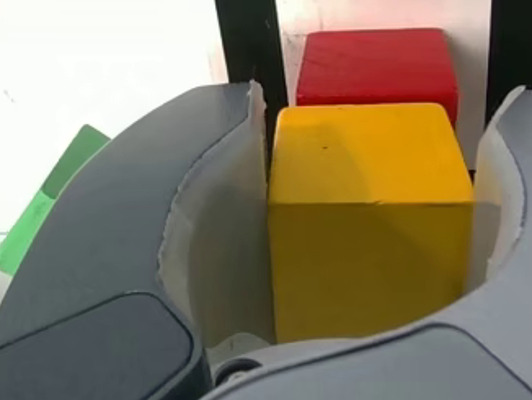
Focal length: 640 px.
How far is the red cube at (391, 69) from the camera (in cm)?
17.2
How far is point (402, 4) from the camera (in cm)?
18.3
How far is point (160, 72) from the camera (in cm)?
20.4
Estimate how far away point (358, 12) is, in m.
0.186
